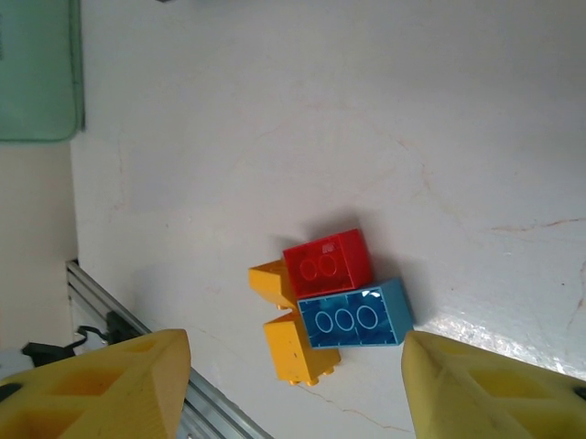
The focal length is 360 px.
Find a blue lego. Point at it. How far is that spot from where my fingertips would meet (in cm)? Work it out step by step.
Where the fingertips would meet: pixel (296, 348), depth ≈ 9.4 cm
Blue lego: pixel (369, 315), depth ≈ 19.6 cm
Forward = object depth - fingertip depth = 19.6 - 9.4 = 10.2 cm
Right of the fingertips ≈ 4.1 cm
Down from the fingertips ≈ 1.9 cm
Total distance = √(forward² + right² + down²) = √(10.2² + 4.1² + 1.9²) = 11.2 cm
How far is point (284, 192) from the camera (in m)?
0.26
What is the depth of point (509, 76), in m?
0.15
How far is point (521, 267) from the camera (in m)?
0.16
